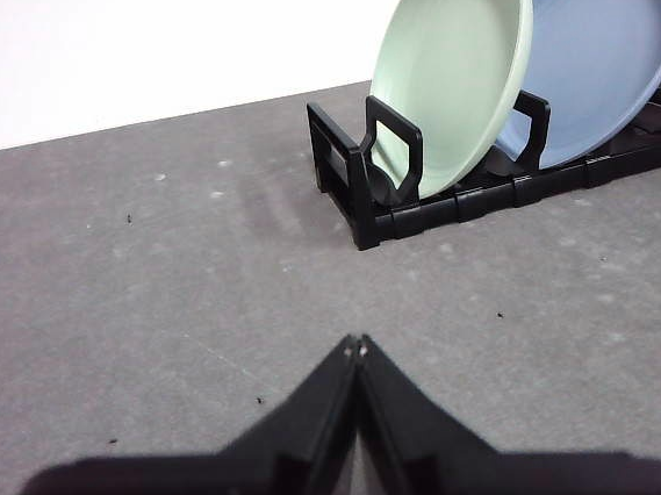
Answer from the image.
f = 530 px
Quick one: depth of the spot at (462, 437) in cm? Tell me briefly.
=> Approximately 8.2 cm.
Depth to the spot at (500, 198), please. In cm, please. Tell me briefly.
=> About 40.4 cm from the camera.
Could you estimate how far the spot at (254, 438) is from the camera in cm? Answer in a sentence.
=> The depth is 8.3 cm.
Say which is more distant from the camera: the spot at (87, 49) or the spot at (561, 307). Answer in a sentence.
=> I think the spot at (87, 49).
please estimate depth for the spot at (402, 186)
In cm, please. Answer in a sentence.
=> It's roughly 39.5 cm from the lens.
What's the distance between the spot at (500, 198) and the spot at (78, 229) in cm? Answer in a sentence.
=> That's roughly 35.1 cm.
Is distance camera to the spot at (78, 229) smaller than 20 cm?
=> no
